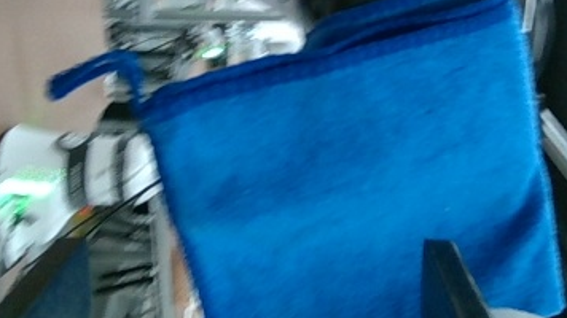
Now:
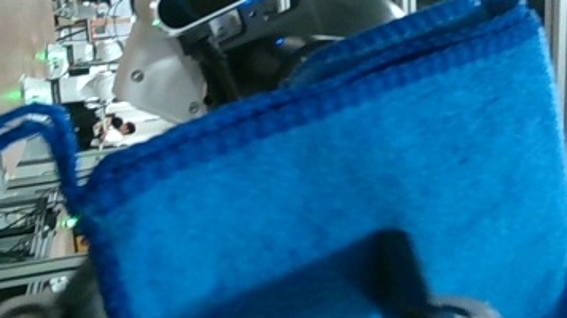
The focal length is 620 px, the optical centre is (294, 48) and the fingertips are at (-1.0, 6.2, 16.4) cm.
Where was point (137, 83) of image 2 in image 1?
out of view
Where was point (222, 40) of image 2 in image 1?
out of view
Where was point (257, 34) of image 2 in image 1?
out of view
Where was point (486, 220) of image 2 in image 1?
[447, 155]
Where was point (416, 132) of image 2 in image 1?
[390, 90]
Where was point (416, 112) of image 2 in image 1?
[391, 75]
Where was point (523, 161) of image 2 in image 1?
[484, 113]
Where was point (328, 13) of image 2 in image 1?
out of view
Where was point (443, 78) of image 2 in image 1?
[416, 52]
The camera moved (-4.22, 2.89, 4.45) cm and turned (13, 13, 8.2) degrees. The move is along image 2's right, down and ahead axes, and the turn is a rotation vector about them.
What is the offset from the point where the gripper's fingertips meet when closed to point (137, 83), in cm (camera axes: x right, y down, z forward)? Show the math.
Match in image 1: out of view, so can't triangulate
Depth ~ 34.0 cm
Right of the camera = (x - centre x) * depth / focal length = (137 - 294) * 34.0 / 620 = -8.6 cm
Down from the camera = (y - centre y) * depth / focal length = (83 - 48) * 34.0 / 620 = 1.9 cm
Offset = (right, down, depth) - fingertips = (-8.6, 1.9, 34.0) - (-1.0, 6.2, 16.4) = (-7.6, -4.3, 17.6) cm
Between the fingers? no
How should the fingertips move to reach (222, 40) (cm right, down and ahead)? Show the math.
Match in image 1: out of view, so can't triangulate
Depth ~ 34.3 cm
Right of the camera = (x - centre x) * depth / focal length = (222 - 294) * 34.3 / 620 = -4.0 cm
Down from the camera = (y - centre y) * depth / focal length = (40 - 48) * 34.3 / 620 = -0.4 cm
Offset = (right, down, depth) - fingertips = (-4.0, -0.4, 34.3) - (-1.0, 6.2, 16.4) = (-3.0, -6.6, 17.9) cm
Between the fingers? no
